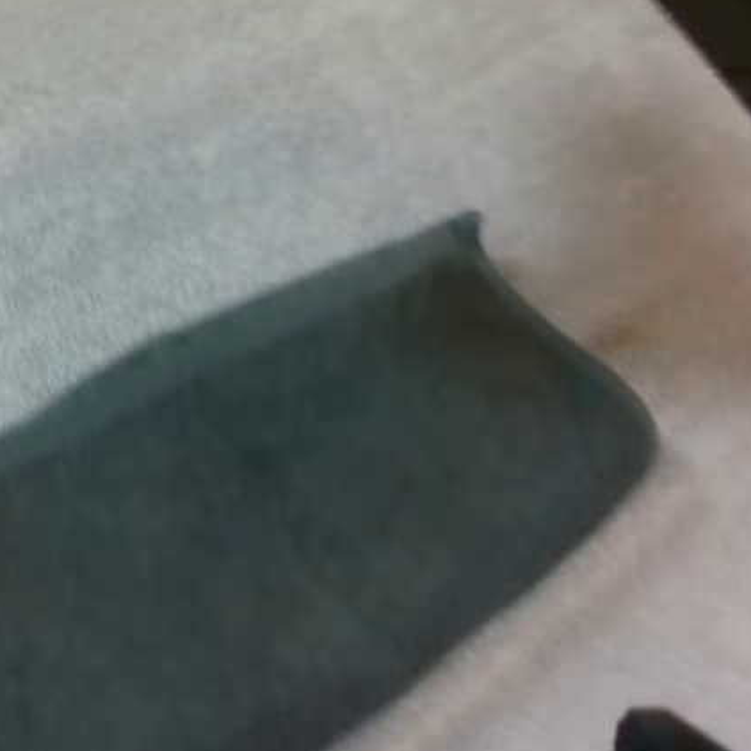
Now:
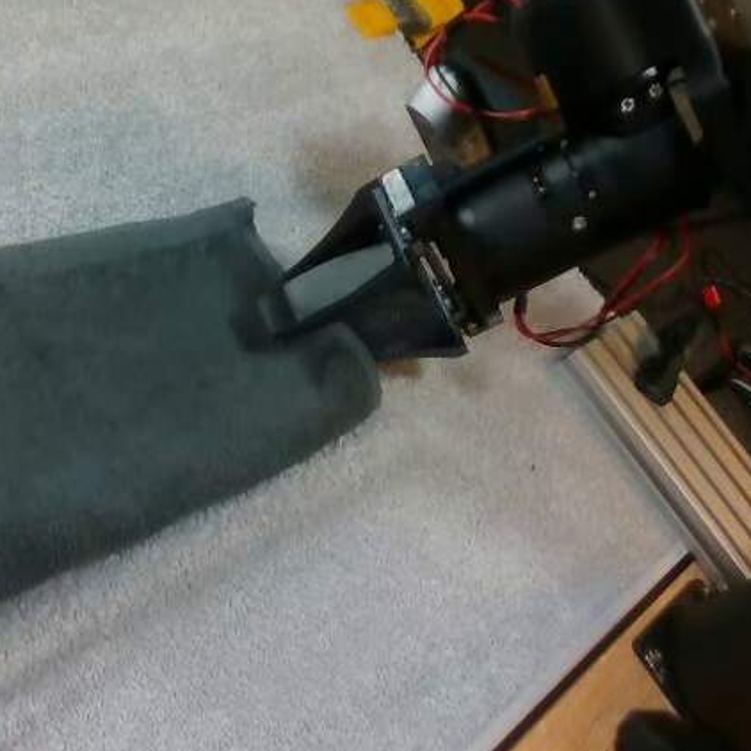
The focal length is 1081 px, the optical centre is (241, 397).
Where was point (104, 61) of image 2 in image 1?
[281, 47]
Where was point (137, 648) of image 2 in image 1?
out of view
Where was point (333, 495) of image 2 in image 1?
[608, 583]
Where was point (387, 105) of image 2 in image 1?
[610, 47]
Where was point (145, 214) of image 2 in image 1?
[351, 246]
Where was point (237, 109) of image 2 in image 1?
[439, 84]
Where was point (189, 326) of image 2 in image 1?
[422, 392]
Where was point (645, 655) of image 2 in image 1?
out of view
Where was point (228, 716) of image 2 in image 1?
out of view
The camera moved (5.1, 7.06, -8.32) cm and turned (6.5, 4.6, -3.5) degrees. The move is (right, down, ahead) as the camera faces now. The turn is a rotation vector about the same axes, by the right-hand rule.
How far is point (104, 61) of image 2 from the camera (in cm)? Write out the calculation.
Match in image 1: (281, 47)
Lens distortion: small
Without the rotation = (281, 47) rotated by (-6.5, -4.6, 3.5) degrees = (211, 179)
Parallax in y = 179 - 61 = 118 px
Pixels from centre = 179 - 397 = -218 px
Depth = (focal length * move down - pixels from centre * move ahead) / parallax = (1081 * 7.06 - (-218) * (-8.32)) / 118 = (7631.86 - 1813.76) / 118 = 5818.1 / 118 = 49.3 cm
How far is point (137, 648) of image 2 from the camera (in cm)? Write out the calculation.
Match in image 1: out of view, so can't triangulate
Depth ≈ 37.6 cm
